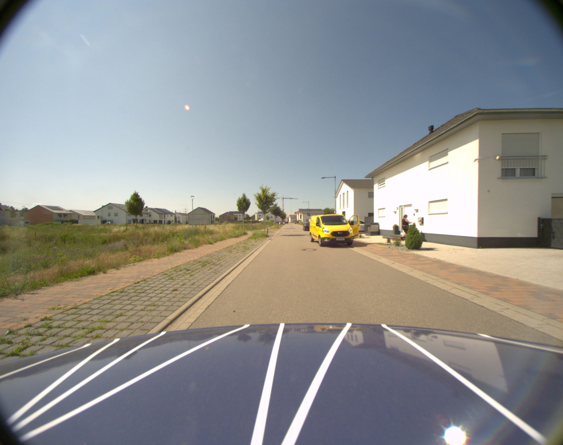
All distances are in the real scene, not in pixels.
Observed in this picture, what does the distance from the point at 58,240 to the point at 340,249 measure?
25.5 m

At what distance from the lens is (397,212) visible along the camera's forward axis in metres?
15.2

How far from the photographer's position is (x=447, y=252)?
8.98m

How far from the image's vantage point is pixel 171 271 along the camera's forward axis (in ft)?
21.5

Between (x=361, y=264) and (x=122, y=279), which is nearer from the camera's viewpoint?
(x=122, y=279)

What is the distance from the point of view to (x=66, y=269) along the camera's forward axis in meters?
5.89

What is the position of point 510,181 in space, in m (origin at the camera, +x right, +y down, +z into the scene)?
(10.10, -1.92, 8.75)

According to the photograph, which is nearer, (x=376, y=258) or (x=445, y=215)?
(x=376, y=258)

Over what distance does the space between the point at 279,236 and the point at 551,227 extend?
62.3 ft

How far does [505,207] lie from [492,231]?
3.81ft

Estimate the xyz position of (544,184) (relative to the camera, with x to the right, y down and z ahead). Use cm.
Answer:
(1137, -173, 860)

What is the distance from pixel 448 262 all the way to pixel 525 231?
5.09 meters

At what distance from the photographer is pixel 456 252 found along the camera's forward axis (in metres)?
8.76

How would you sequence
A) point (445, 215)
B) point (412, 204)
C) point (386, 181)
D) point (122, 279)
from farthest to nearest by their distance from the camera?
point (386, 181), point (412, 204), point (445, 215), point (122, 279)

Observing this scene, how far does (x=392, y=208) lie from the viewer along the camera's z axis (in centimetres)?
1593

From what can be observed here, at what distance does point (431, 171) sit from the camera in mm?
11538

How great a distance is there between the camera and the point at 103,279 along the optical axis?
18.2 ft

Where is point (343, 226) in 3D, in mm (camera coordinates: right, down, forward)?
(3555, 135, 11633)

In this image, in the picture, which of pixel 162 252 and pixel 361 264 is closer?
pixel 361 264

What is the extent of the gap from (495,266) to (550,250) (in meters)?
5.05

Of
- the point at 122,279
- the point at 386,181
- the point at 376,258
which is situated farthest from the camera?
the point at 386,181

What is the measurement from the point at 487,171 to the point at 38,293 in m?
15.6

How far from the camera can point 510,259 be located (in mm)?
7203
